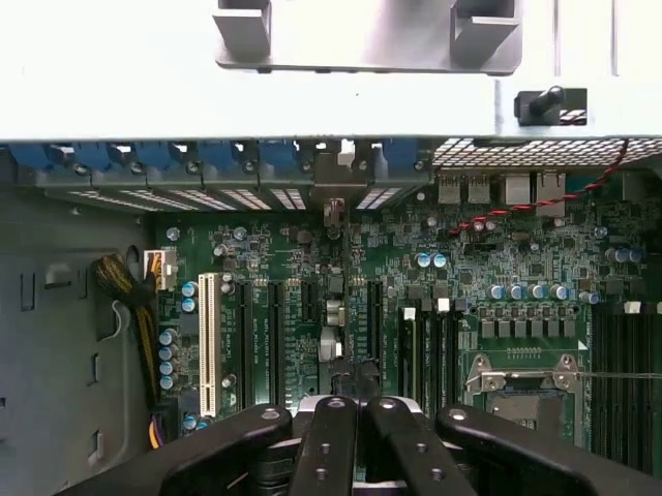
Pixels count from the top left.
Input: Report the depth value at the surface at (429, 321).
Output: I'd estimate 24.9 centimeters.
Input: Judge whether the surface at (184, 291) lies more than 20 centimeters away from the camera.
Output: yep
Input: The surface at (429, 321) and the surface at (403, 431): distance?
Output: That's roughly 16.1 centimeters.
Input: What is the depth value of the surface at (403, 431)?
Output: Depth: 9.5 centimeters.
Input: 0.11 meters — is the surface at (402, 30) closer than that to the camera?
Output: nope
